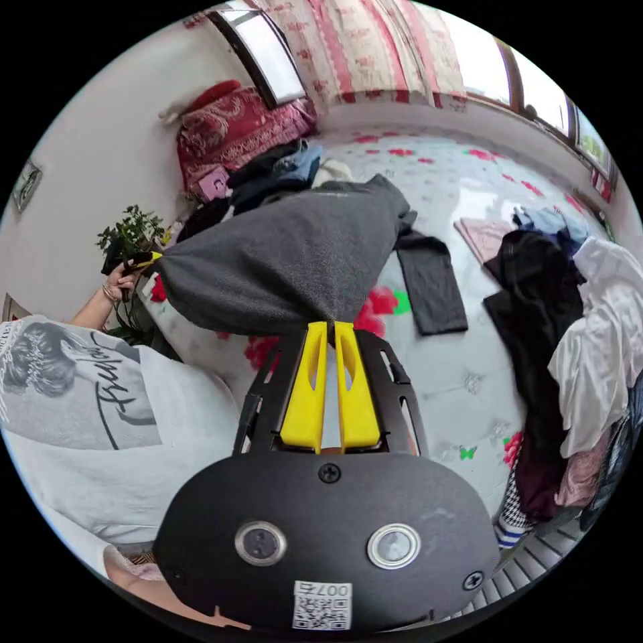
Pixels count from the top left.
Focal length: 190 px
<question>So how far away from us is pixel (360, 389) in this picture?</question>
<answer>75 millimetres</answer>
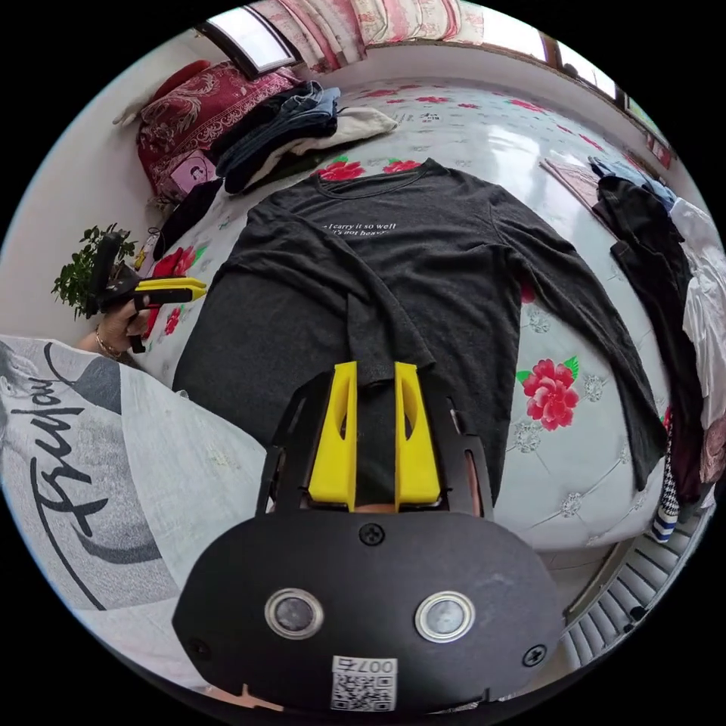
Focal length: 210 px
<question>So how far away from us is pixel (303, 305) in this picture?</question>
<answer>289 millimetres</answer>
